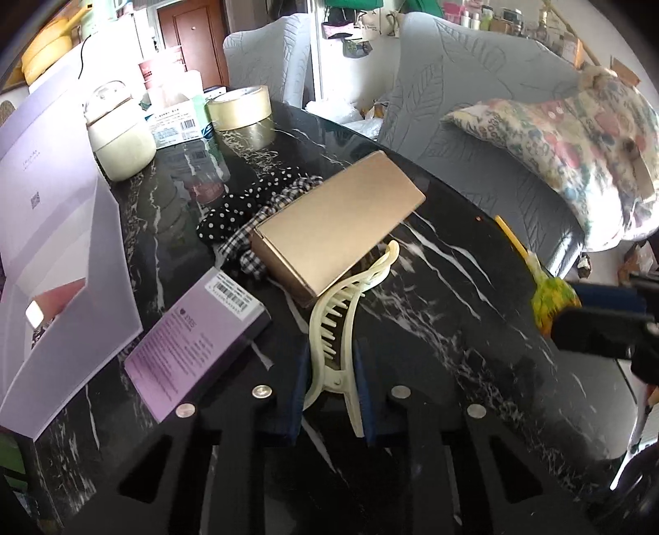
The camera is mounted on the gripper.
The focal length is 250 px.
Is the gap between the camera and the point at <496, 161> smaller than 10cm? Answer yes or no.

No

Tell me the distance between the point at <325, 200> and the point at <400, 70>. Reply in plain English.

Straight line: 40.2cm.

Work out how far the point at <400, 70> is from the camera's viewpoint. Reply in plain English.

31.9cm.

